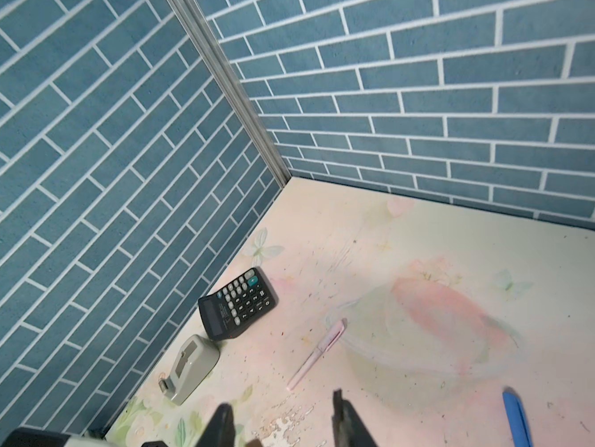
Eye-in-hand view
quick check: the pale pink pen seen at <338, 327> left or right of the tool tip
Answer in a sentence.
=> To center on the pale pink pen seen at <338, 327>, the arm must translate right.
In the wrist view, how should the gripper be shifted to sit in line with the blue pen seen at <518, 425> (mm)? Answer in a sentence.
=> In the wrist camera view, aligning the jaws with the blue pen seen at <518, 425> takes a move of 276 mm right and 238 mm down.
How much does the wrist need to advance for the fingertips to be even with the blue pen seen at <518, 425> (mm)? Answer in a sentence.
=> Counting only the direction the gripper points, the blue pen seen at <518, 425> is ahead of the jaw tips by 154 mm.
I need the approach-axis distance from the fingertips to the pale pink pen seen at <338, 327>. Give it in mm. Answer in a sentence.
=> Along where the gripper points, the separation between its tips and the pale pink pen seen at <338, 327> is 336 mm.
